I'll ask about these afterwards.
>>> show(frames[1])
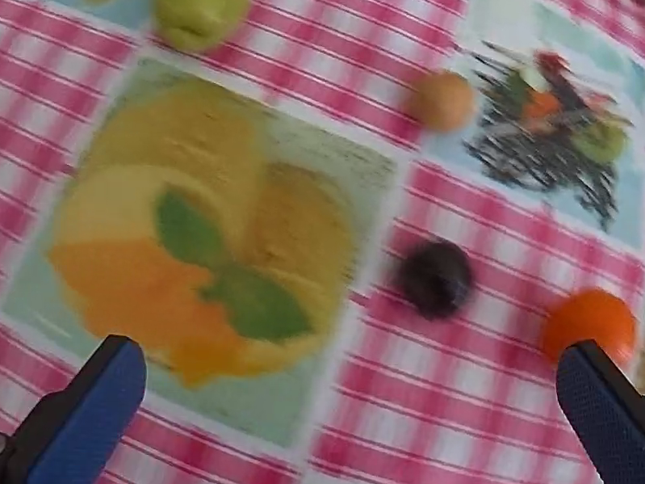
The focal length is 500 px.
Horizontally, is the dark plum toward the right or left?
Right
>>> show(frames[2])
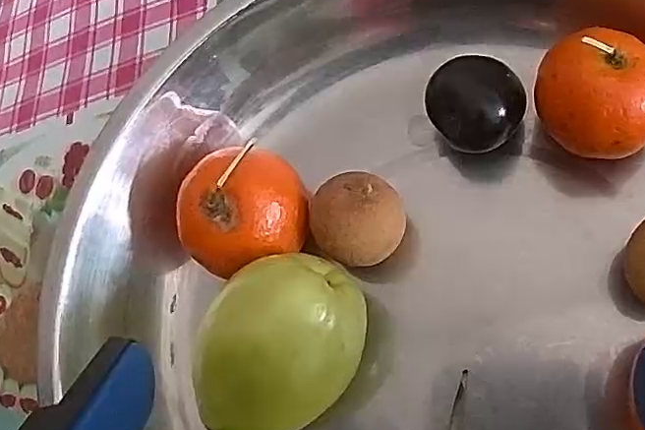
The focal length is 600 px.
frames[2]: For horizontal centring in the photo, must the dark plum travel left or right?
Left
